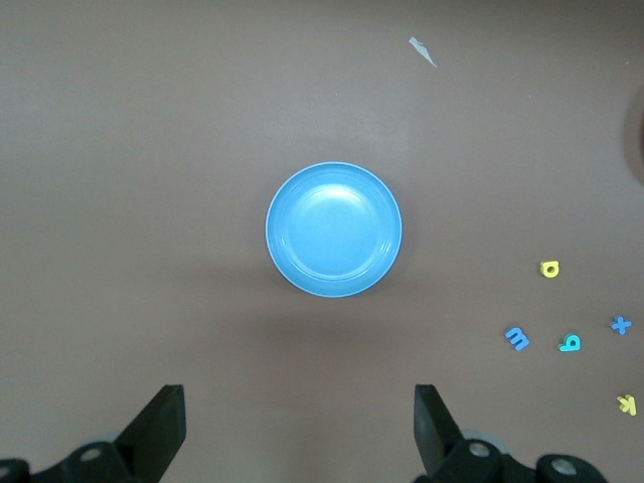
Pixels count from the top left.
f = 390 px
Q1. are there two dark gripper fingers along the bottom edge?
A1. yes, there are

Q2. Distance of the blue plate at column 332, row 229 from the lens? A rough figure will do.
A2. Somewhere near 58 cm.

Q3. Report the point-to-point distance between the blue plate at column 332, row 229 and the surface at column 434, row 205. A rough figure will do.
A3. Roughly 16 cm.

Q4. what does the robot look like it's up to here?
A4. probably picking up small letter pieces

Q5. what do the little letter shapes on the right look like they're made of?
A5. plastic or foam, by the look of it

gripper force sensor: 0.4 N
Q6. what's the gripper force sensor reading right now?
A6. 0.4 N

